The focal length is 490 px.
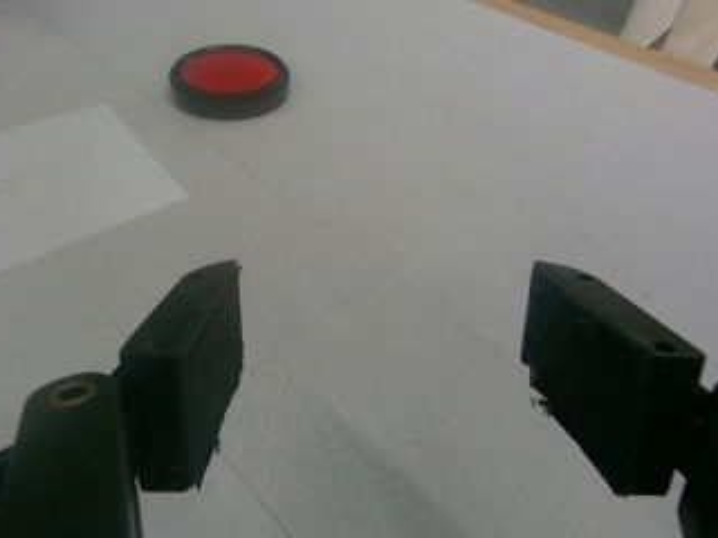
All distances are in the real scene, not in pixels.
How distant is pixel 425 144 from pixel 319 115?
0.063 meters

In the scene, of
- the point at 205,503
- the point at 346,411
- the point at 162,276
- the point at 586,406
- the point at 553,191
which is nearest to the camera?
the point at 586,406

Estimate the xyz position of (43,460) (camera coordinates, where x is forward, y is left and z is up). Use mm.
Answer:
(53, 36, -22)

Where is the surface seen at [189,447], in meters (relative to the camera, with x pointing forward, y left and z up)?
(0.070, 0.025, -0.026)

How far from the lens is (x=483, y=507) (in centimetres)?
14.0

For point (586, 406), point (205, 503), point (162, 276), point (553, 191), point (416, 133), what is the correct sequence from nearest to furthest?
point (586, 406), point (205, 503), point (162, 276), point (553, 191), point (416, 133)

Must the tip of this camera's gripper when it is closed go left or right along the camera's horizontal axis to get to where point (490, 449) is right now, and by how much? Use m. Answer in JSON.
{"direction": "right", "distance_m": 0.036}

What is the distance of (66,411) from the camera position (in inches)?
2.41

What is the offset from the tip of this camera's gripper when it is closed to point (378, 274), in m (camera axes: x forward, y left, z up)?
(0.086, -0.003, 0.004)

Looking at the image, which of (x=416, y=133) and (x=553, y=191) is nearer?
(x=553, y=191)

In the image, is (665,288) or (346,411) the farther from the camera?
(665,288)

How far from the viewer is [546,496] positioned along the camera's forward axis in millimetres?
144

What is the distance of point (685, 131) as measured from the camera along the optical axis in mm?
299

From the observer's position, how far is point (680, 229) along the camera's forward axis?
234 millimetres

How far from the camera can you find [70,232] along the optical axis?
0.199 meters

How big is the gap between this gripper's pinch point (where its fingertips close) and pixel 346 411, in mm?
60

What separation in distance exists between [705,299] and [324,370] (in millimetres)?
161

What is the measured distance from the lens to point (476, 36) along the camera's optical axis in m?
0.373

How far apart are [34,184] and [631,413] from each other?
24.6cm

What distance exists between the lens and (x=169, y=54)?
1.029ft

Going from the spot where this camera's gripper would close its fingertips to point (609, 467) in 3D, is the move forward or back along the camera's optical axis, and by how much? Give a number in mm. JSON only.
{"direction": "back", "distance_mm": 36}

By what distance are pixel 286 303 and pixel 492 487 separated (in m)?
0.093

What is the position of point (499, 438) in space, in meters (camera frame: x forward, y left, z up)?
(0.155, -0.044, -0.053)

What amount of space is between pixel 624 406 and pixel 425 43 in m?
0.340

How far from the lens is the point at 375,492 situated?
0.461 feet

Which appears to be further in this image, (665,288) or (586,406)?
(665,288)

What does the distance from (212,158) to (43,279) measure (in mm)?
97
